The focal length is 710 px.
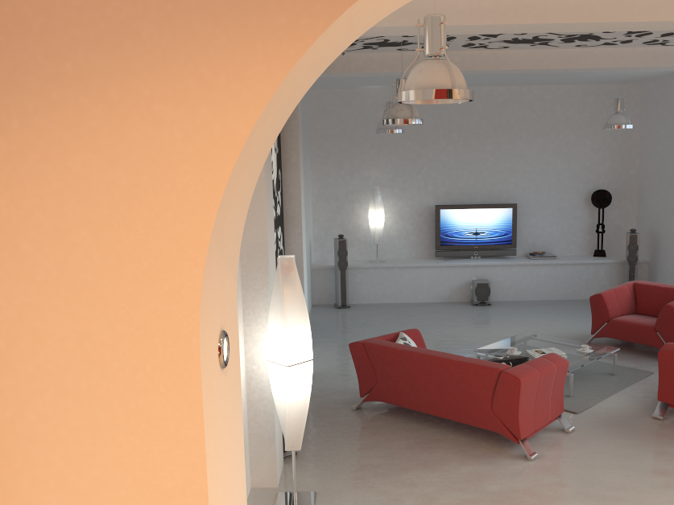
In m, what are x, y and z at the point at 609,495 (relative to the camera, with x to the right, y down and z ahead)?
(1.95, 1.74, 5.01)

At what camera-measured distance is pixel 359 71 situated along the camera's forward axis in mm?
7614

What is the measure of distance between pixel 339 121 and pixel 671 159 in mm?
5218

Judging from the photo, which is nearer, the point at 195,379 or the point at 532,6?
the point at 195,379

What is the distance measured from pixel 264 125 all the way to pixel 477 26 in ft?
11.7

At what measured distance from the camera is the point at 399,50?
7.41 meters

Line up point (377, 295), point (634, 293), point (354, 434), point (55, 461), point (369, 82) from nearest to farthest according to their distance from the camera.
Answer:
1. point (55, 461)
2. point (354, 434)
3. point (634, 293)
4. point (369, 82)
5. point (377, 295)

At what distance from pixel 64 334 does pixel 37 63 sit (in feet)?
2.01

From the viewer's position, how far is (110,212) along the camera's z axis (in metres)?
1.63

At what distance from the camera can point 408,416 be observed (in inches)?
262

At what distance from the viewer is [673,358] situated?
20.6ft

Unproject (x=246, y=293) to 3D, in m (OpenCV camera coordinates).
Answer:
(-0.65, 0.29, 5.13)

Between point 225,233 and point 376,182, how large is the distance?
1032 centimetres

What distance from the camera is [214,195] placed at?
1620 mm

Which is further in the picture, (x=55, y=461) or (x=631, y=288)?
(x=631, y=288)

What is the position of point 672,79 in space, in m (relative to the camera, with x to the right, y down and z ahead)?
(4.98, -2.58, 10.47)

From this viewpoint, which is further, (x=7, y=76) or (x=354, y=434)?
(x=354, y=434)

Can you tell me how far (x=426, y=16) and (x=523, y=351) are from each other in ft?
16.5

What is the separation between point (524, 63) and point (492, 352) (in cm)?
310

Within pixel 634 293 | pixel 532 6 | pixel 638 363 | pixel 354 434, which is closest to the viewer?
pixel 532 6

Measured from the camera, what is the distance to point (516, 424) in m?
5.65

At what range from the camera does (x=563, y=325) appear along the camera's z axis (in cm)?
993

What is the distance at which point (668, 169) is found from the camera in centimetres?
1065
